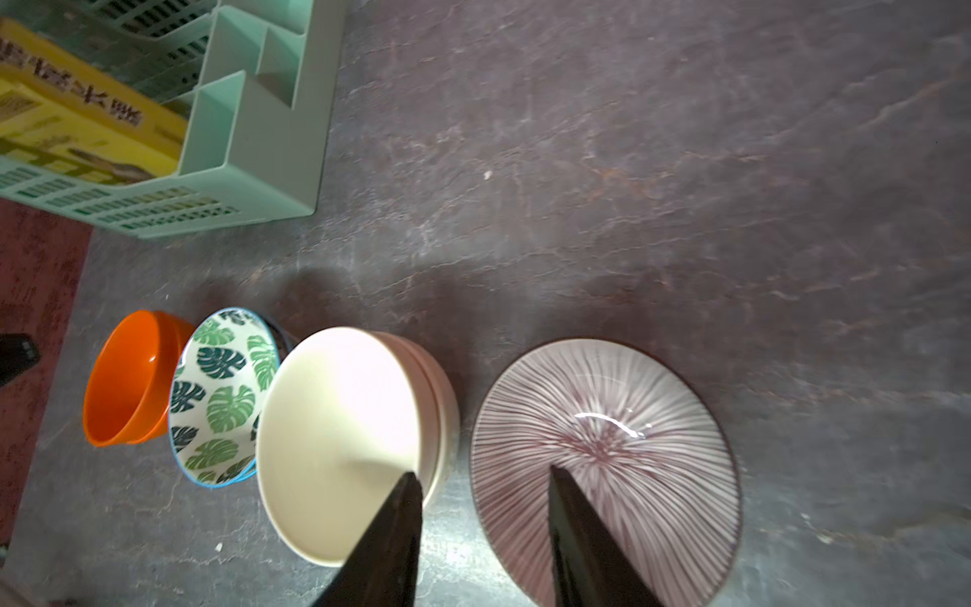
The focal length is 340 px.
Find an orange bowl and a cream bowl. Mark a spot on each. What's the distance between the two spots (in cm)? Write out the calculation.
Orange bowl: at (129, 382), depth ≈ 33.6 cm
Cream bowl: at (349, 420), depth ≈ 23.1 cm
Difference across the image ≈ 25.7 cm
Depth difference = 33.6 - 23.1 = 10.5 cm
Total distance = sqrt(difference across the image^2 + depth difference^2) = sqrt(25.7^2 + 10.5^2) = 27.8 cm
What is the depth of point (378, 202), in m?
0.322
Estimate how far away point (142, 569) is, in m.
0.347
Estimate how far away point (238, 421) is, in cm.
29.6
